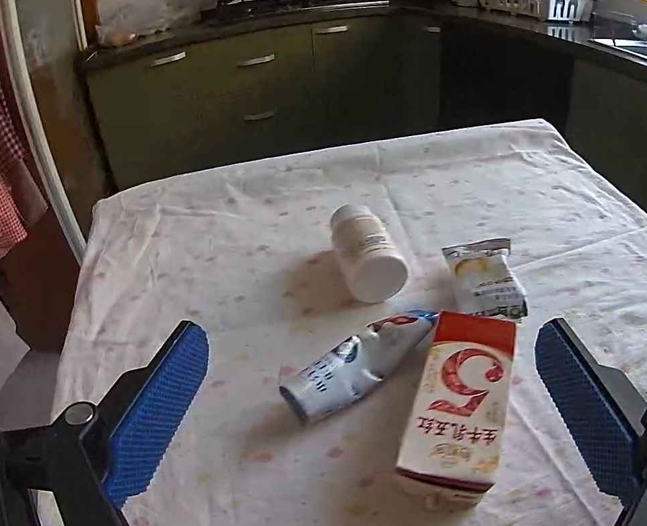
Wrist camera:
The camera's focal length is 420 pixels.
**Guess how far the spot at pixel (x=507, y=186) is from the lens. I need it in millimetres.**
I'd say 430 millimetres.

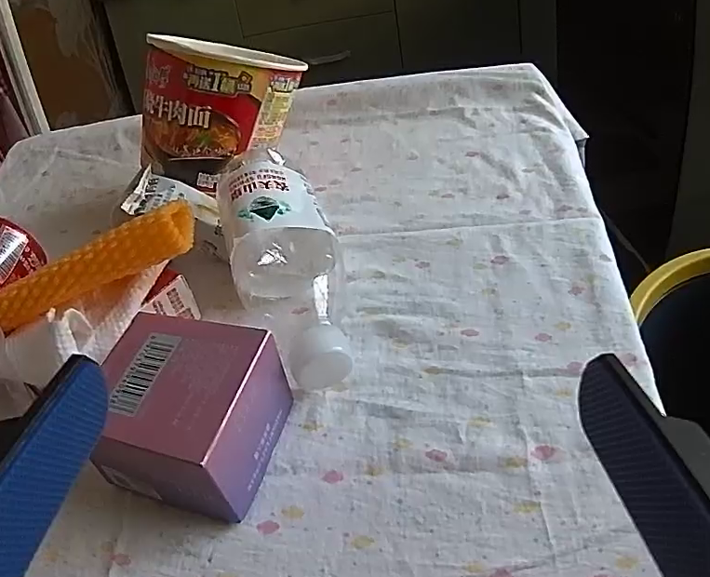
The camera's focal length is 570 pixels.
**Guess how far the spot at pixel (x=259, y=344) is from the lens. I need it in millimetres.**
I'd say 254 millimetres.

